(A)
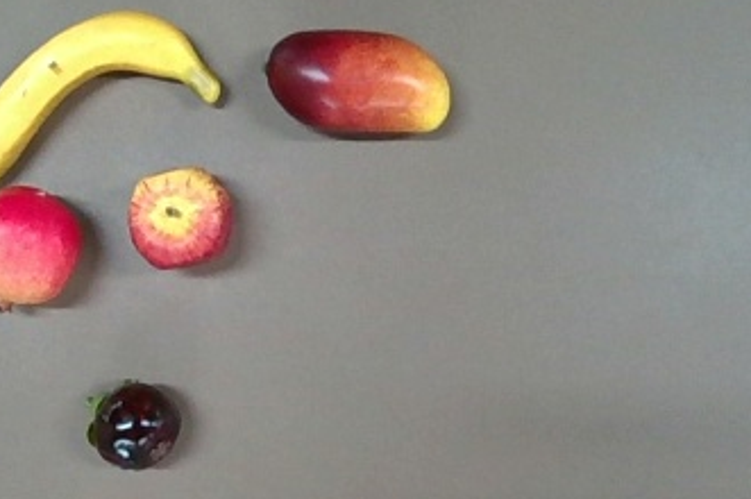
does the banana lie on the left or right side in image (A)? left
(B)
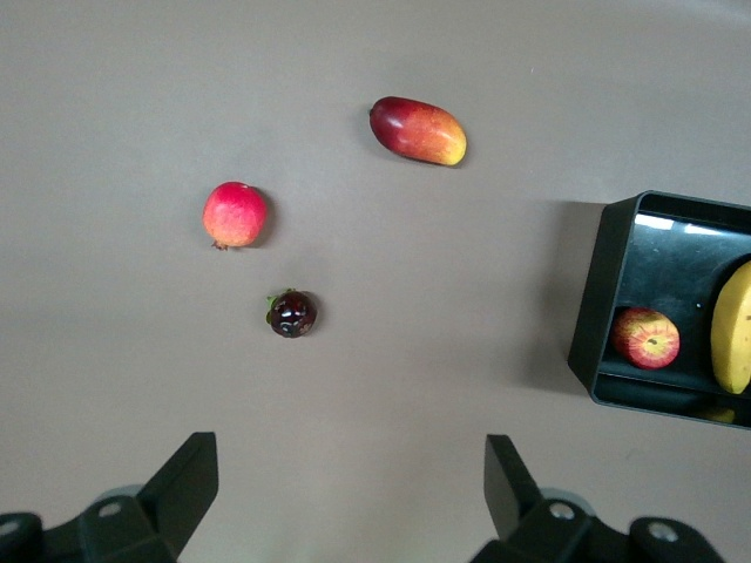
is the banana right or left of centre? right
